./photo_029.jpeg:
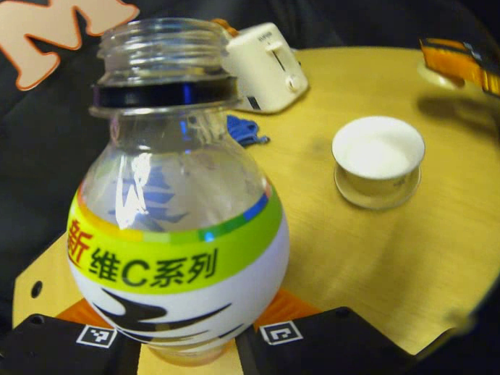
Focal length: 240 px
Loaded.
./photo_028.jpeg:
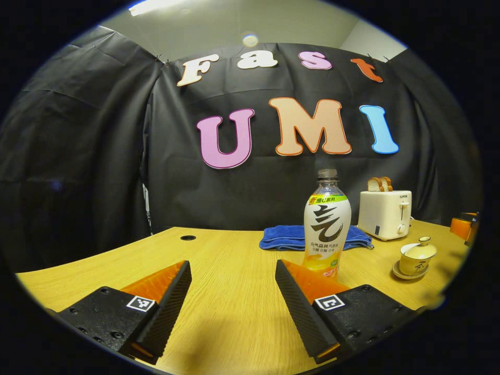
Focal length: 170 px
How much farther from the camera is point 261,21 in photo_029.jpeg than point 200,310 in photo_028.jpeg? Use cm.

44.0 cm

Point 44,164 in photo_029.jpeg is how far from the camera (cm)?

46.0 cm

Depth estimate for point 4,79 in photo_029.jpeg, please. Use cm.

26.8 cm

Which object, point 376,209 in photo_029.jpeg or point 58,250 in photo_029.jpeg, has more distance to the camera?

point 58,250 in photo_029.jpeg

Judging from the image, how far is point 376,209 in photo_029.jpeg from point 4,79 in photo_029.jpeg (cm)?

80.0 cm

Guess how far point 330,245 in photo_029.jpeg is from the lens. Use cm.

19.1 cm

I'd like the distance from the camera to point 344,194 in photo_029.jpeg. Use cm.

21.3 cm

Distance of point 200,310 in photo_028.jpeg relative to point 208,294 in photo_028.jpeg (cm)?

4.0 cm

